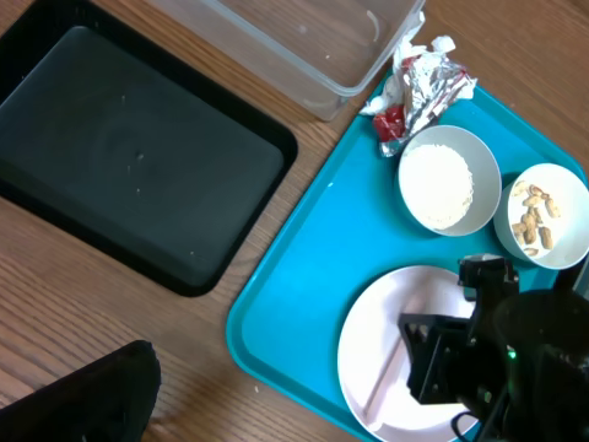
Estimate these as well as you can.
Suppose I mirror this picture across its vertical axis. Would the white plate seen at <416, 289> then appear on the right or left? left
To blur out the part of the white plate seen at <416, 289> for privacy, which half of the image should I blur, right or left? right
